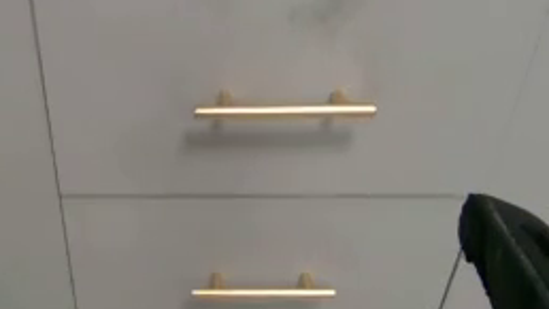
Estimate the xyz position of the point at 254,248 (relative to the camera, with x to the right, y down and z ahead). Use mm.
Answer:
(-24, 104, 767)

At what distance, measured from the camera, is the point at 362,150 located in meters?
0.70

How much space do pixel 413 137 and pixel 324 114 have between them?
10.2 centimetres

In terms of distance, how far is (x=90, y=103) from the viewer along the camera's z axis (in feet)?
2.06

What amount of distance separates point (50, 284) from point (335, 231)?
12.92 inches

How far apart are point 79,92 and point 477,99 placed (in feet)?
1.20

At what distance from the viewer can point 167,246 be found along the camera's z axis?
750mm

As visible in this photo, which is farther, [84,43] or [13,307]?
[13,307]

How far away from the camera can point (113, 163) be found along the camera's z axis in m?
0.67

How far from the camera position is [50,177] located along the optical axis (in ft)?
2.21

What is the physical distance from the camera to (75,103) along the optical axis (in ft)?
2.05

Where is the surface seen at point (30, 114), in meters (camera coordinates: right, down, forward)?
(-0.225, -0.038, 0.625)

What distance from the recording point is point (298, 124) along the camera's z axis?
26.55 inches

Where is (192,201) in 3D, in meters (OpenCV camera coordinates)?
(-0.086, 0.049, 0.715)

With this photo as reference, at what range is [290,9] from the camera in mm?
601

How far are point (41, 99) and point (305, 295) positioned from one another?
381 millimetres

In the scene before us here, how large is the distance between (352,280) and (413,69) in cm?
28.0

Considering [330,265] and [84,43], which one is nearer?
[84,43]

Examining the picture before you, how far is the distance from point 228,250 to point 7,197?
24.4 cm

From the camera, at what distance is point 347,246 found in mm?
785
